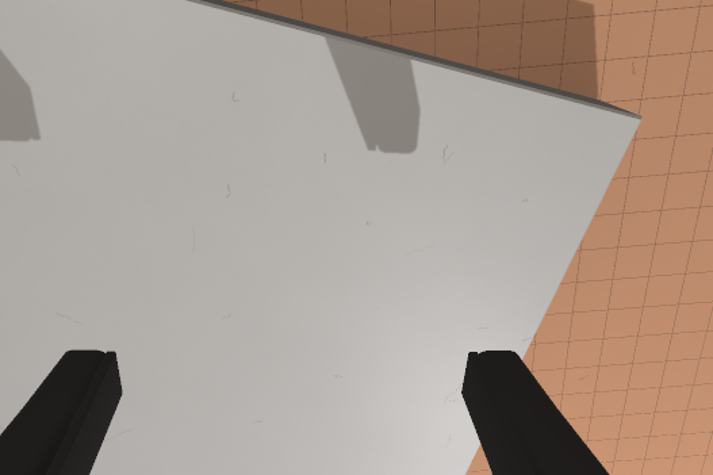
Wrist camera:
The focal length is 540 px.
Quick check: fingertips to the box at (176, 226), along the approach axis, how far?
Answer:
4.3 centimetres.
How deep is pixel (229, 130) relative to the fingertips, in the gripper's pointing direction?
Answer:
4.4 centimetres.
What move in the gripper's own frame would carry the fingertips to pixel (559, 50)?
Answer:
Right: 7.8 centimetres, up: 6.0 centimetres and forward: 6.8 centimetres.
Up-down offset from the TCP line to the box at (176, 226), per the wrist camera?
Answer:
Up: 1.6 centimetres.
